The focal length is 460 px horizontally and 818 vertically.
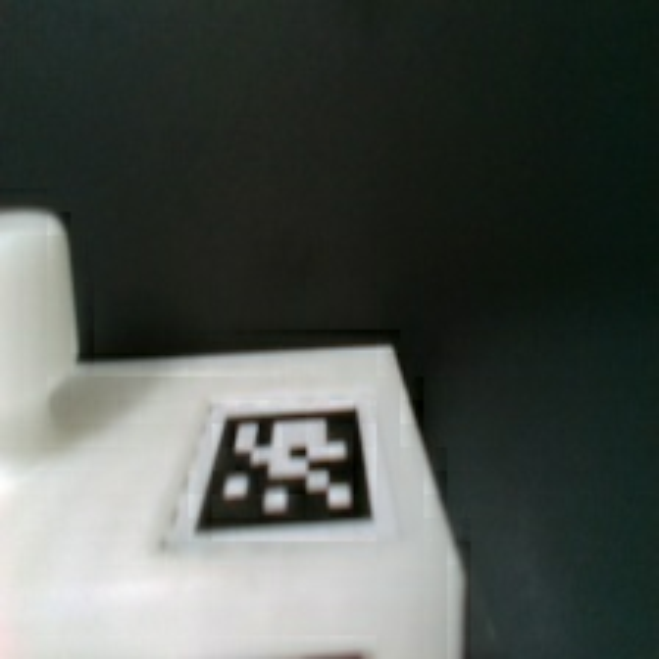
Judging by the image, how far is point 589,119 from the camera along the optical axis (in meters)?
0.09

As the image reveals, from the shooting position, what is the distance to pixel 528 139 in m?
0.09

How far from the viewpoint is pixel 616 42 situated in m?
0.09

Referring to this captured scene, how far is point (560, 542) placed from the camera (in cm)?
10.0

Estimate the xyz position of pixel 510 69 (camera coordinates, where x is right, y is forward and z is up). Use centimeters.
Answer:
(3.2, 8.5, 2.6)

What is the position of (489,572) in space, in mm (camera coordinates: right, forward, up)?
(34, 101, -30)

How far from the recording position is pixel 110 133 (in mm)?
83

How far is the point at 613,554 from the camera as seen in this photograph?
0.10 m

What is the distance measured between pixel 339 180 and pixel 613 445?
0.07 m

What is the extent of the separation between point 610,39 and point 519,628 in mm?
70

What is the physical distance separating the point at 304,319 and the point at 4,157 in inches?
2.20

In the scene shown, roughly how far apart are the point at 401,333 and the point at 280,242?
0.03 meters

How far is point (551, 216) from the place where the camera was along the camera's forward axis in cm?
8.9

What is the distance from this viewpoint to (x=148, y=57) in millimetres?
82

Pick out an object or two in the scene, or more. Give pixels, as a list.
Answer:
- knob (30,295)
